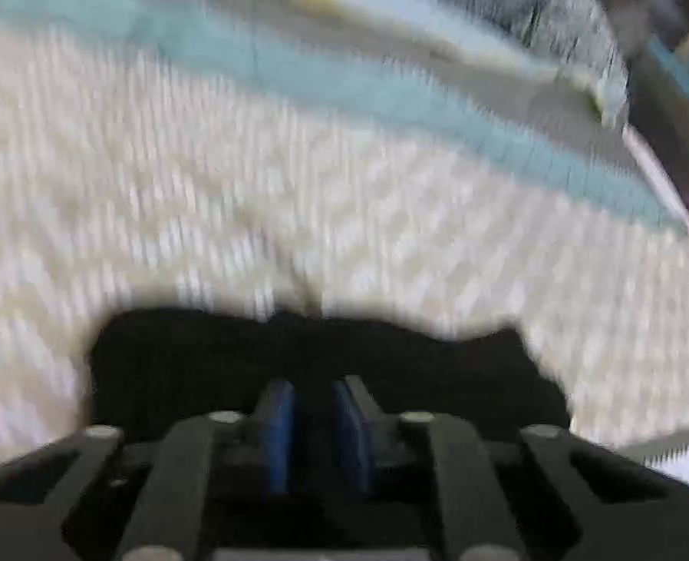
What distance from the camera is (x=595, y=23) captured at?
83.4cm

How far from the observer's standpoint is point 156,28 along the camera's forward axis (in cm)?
35.8

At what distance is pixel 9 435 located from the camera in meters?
0.168

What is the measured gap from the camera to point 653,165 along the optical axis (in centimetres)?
86.1

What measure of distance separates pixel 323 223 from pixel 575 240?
0.280m

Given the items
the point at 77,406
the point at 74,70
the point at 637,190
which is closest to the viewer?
the point at 77,406

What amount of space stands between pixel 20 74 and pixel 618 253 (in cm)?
54.2

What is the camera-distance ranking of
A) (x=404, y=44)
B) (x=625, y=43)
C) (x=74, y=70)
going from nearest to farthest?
1. (x=74, y=70)
2. (x=404, y=44)
3. (x=625, y=43)

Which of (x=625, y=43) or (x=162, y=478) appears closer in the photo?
(x=162, y=478)

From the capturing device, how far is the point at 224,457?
0.296ft

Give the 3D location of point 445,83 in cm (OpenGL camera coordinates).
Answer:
(10.3, 19.7, -54.8)

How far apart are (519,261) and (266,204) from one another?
7.91 inches

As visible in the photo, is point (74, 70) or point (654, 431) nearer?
point (74, 70)

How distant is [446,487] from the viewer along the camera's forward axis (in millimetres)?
76

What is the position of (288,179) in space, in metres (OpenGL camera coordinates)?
(-0.034, 0.061, -0.341)

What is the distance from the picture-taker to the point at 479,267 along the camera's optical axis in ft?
1.263

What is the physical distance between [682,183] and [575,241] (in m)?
0.575

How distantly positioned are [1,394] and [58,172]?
0.387ft

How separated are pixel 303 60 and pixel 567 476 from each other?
0.423m

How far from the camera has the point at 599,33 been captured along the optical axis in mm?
840

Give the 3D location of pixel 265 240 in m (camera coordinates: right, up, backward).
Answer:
(-0.041, 0.021, -0.300)

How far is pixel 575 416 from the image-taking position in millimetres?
338

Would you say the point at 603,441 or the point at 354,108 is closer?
the point at 603,441
